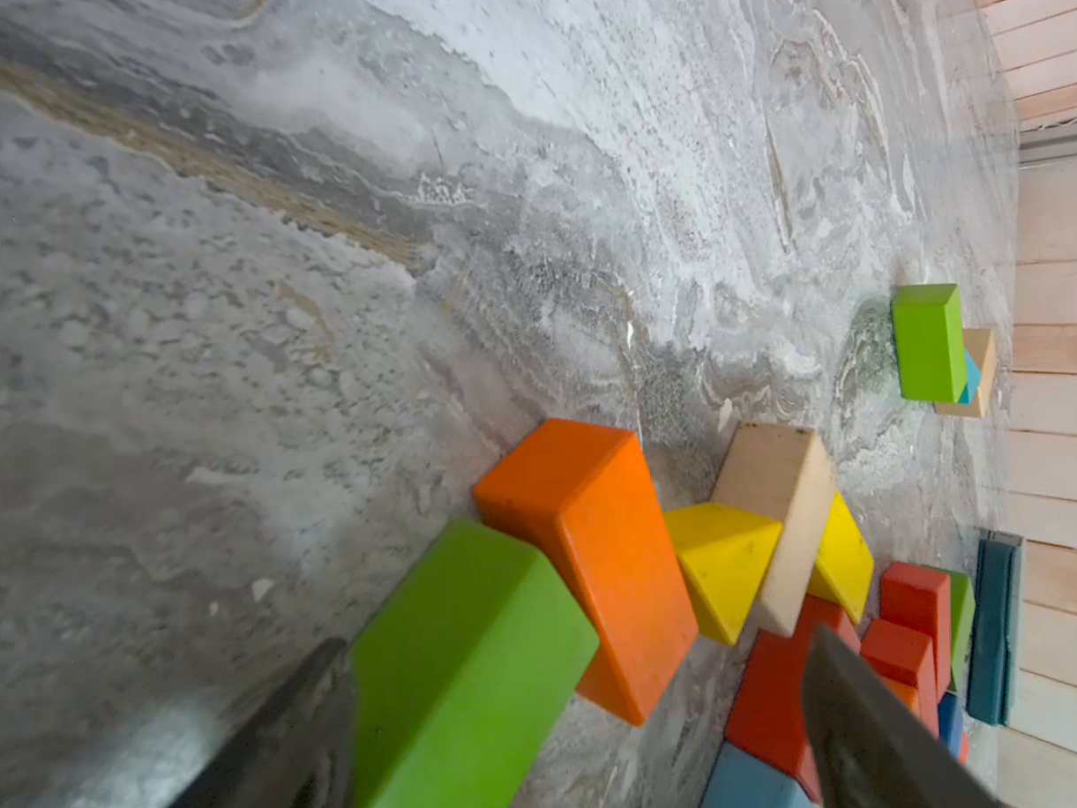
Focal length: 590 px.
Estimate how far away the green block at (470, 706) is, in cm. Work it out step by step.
True span ≈ 3.9 cm
Edge pixels: (355, 642), (540, 746)
Span in pixels = √((540 − 355)² + (746 − 642)²) = 212 px
Depth = focal length × true span ÷ span in pixels = 590 × 3.9 ÷ 212 = 10.9 cm
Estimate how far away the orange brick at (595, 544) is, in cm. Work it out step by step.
True span ≈ 6.3 cm
Edge pixels: (534, 433), (670, 678)
Span in pixels = √((670 − 534)² + (678 − 433)²) = 280 px
Depth = focal length × true span ÷ span in pixels = 590 × 6.3 ÷ 280 = 13.3 cm
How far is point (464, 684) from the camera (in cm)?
10.0
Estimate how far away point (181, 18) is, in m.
0.095
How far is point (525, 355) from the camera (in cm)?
14.6
